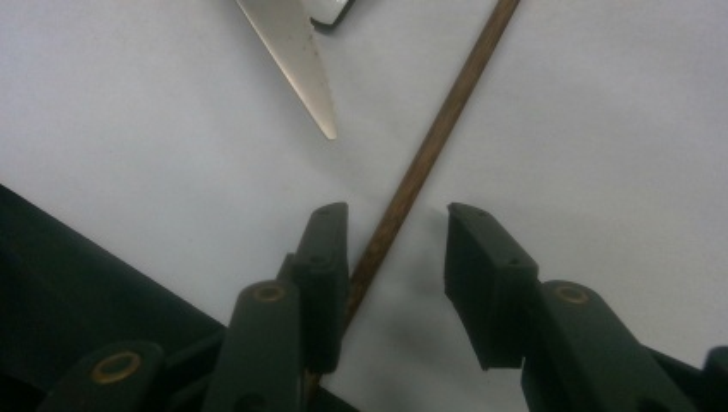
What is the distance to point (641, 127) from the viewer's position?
112mm

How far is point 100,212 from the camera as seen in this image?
4.70 inches

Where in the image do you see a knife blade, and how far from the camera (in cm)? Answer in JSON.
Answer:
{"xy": [296, 59], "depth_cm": 9.2}

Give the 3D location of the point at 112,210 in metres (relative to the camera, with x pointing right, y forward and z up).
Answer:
(-0.081, 0.119, -0.001)

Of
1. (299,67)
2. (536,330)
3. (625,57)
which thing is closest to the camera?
(536,330)

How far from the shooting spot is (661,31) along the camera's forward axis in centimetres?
11.1

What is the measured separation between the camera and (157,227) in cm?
11.9

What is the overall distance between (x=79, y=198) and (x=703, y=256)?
195 millimetres

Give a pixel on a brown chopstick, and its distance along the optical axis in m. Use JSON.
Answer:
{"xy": [428, 150], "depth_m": 0.114}

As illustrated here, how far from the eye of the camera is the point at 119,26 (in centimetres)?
11.7

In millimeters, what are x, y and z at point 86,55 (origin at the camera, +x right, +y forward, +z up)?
(-88, 118, 48)

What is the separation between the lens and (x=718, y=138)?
0.366 ft

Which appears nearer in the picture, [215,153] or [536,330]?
[536,330]

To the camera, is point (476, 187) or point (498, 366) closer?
point (498, 366)

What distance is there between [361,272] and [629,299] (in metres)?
0.08

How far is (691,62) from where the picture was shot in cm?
11.1

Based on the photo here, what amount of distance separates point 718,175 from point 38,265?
0.701 feet

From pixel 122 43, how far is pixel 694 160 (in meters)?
0.18

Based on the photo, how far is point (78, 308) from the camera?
0.12 m
